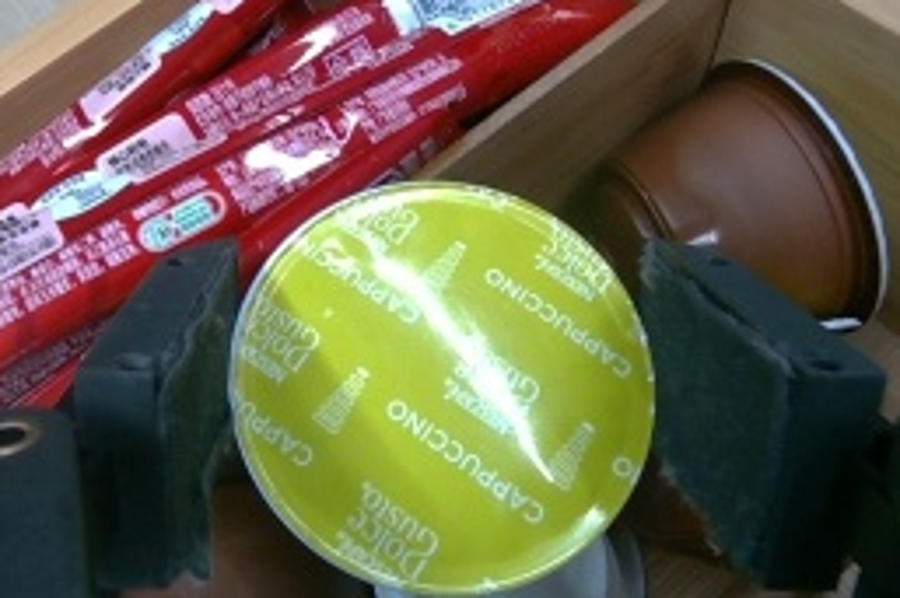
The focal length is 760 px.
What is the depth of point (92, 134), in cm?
13.2
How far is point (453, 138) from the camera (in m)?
0.128
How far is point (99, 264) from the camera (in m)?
0.112
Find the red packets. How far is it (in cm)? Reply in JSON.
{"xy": [155, 173], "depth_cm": 12.2}
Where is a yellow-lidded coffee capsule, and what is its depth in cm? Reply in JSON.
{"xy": [442, 382], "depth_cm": 8.0}
